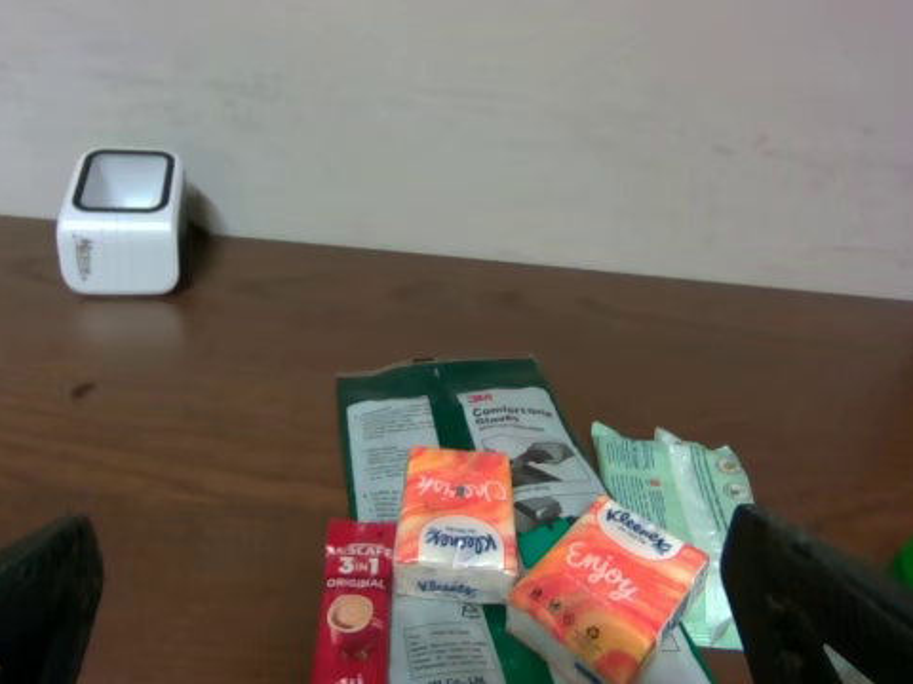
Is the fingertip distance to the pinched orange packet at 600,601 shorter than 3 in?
no
